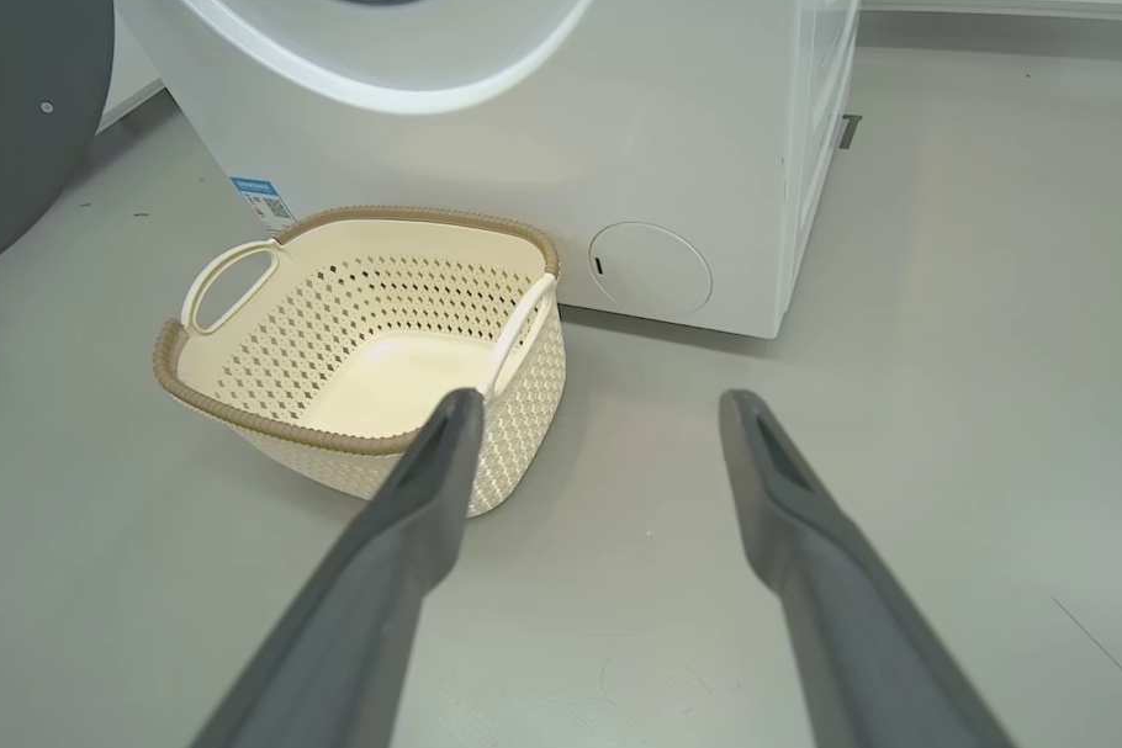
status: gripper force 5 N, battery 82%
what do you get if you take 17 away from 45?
that's 28
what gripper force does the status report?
the gripper force is 5 N.
Quick check: the round hatch cover at <649, 269> wider than 70 mm? (Y/N)
Y
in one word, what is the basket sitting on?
floor
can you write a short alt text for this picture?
an empty cream laundry basket with a brown rim sits in front of a white front-loading machine.
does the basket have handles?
yes, it has a handle on each of two sides.
